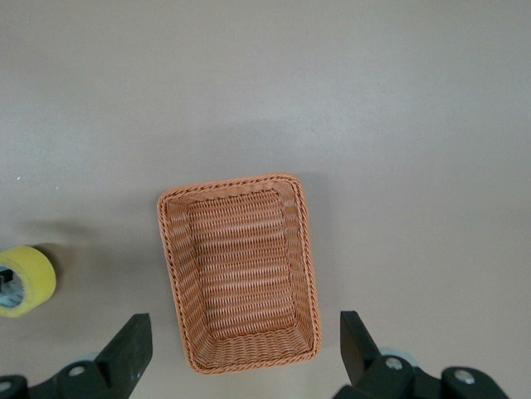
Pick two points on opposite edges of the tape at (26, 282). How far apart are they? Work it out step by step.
Actual span ≈ 11.0 cm
Edge pixels: (28, 246), (28, 311)
Span in the image = 311 - 246 = 65 px
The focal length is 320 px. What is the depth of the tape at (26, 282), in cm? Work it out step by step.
Distance from the camera = focal length × actual span / span in the image = 320 × 11.0 / 65 = 54.2 cm
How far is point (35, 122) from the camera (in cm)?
56.0
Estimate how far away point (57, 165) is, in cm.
57.0
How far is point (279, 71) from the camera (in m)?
0.553
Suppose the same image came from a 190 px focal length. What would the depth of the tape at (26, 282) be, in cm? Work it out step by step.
Distance from the camera = focal length × actual span / span in the image = 190 × 11.0 / 65 = 32.2 cm
